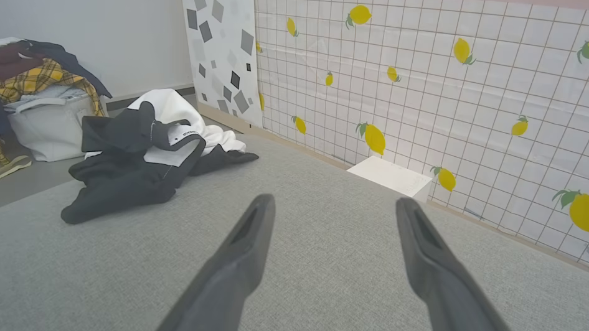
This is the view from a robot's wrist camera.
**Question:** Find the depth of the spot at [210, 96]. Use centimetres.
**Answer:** Approximately 154.6 cm

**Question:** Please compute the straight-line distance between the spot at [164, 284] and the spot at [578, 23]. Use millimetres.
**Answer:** Approximately 785 mm

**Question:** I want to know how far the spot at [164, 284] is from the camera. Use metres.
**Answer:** Approximately 0.276 m

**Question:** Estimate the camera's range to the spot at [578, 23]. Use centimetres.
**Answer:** Approximately 51.9 cm

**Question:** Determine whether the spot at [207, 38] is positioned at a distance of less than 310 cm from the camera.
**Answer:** Yes

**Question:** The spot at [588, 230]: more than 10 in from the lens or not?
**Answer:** Yes

